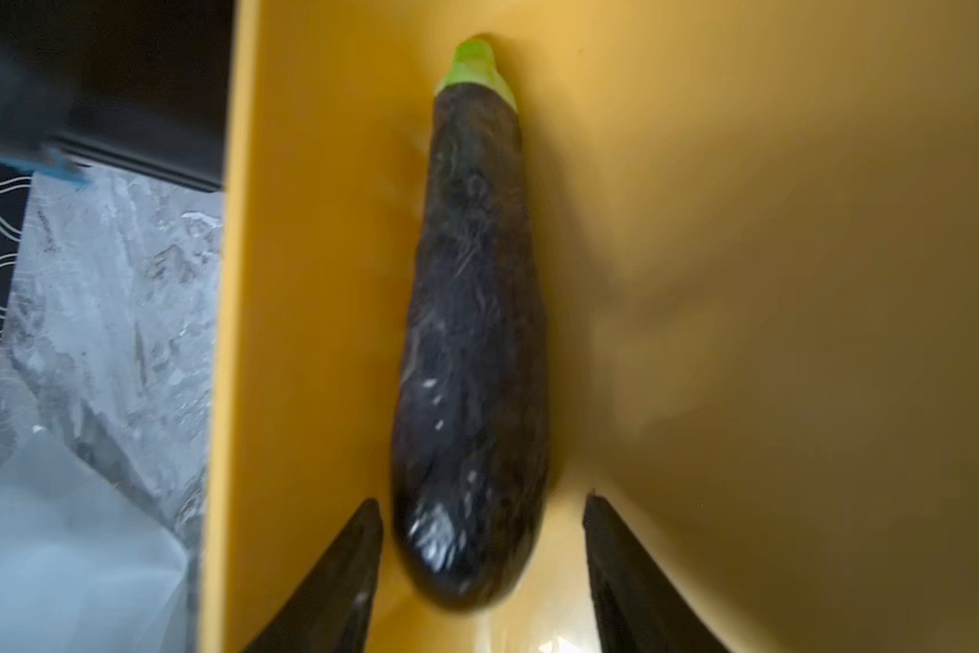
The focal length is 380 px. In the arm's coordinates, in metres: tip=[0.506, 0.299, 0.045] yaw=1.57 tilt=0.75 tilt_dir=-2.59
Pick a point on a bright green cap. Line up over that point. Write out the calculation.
Bright green cap: pixel (474, 58)
Going straight down, the gripper lands at: (488, 521)
Offset right in the image ~ -0.004 m
Offset up in the image ~ 0.119 m
Image right, in the arm's axes = (cos(yaw), sin(yaw)) = (cos(1.57), sin(1.57)) = (0.001, 1.000)
Image up, in the arm's axes = (-sin(yaw), cos(yaw)) = (-1.000, 0.001)
Move = offset right * image right + offset up * image up = -0.004 * (0.001, 1.000) + 0.119 * (-1.000, 0.001) = (-0.119, -0.004) m
Goal = tip + move = (0.506, 0.299) + (-0.119, -0.004) = (0.387, 0.295) m
Distance to move = sqrt((-0.119)**2 + (-0.004)**2) = 0.119 m
Already lined up (within 0.02 m)? 0.119 >= 0.02, so no
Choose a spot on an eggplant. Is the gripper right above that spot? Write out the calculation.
Eggplant: pixel (470, 427)
Going straight down, the gripper lands at: (488, 521)
Offset right in the image ~ 0.002 m
Offset up in the image ~ 0.023 m
Image right, in the arm's axes = (cos(yaw), sin(yaw)) = (cos(1.57), sin(1.57)) = (0.001, 1.000)
Image up, in the arm's axes = (-sin(yaw), cos(yaw)) = (-1.000, 0.001)
Move = offset right * image right + offset up * image up = 0.002 * (0.001, 1.000) + 0.023 * (-1.000, 0.001) = (-0.023, 0.002) m
Goal = tip + move = (0.506, 0.299) + (-0.023, 0.002) = (0.483, 0.301) m
Distance to move = sqrt((-0.023)**2 + 0.002**2) = 0.023 m
Lined up (within 0.02 m)? 0.023 >= 0.02, so no
